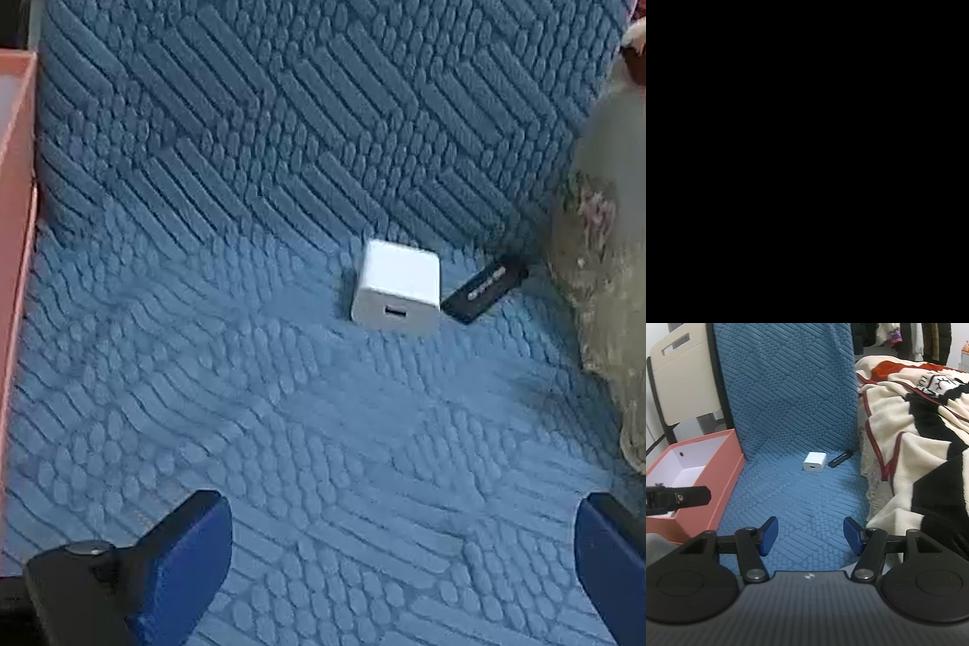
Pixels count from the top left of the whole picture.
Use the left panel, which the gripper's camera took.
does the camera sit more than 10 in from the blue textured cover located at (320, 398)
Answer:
Yes
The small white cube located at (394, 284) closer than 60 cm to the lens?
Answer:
Yes
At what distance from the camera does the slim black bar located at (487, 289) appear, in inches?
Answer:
Around 21.9 in
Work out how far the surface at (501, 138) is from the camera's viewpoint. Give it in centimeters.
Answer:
Around 53.8 cm
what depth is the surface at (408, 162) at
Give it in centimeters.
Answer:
Around 53.9 cm
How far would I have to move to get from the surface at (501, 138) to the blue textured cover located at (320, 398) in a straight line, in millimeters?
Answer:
Around 220 mm
